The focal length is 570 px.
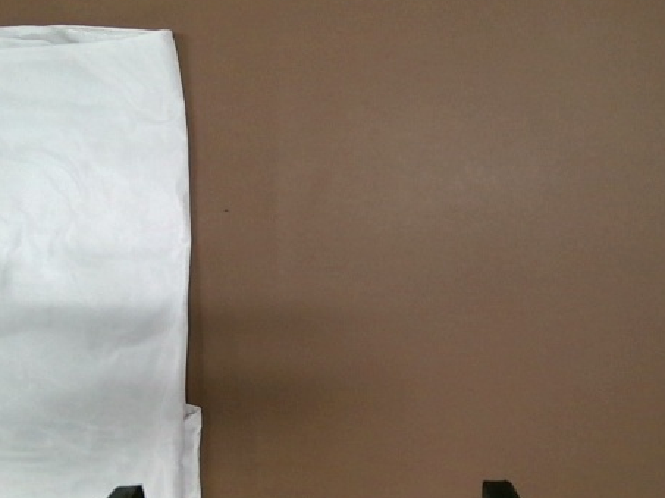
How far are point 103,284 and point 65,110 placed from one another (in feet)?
0.631

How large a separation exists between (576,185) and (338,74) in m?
0.283

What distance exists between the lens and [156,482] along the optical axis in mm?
625

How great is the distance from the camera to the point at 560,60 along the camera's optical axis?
60.7 centimetres

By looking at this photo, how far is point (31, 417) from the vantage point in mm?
636

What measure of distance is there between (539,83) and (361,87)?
190mm

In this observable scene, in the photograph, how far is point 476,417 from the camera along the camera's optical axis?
0.623m

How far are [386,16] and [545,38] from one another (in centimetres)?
17.0

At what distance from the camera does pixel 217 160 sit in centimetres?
63.6

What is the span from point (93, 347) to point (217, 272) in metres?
0.163

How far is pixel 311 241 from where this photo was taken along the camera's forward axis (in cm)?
63.1

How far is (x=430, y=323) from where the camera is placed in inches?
24.58

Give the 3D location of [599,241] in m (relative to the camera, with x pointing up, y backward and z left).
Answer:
(0.008, -0.609, -0.291)

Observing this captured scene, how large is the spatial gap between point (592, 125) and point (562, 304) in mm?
195

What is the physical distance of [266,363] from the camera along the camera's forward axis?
638 millimetres

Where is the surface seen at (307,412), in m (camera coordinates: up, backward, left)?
(-0.185, -0.637, 0.028)

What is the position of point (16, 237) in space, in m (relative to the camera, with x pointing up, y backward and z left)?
(0.012, -0.642, 0.351)

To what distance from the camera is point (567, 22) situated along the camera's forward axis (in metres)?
0.605
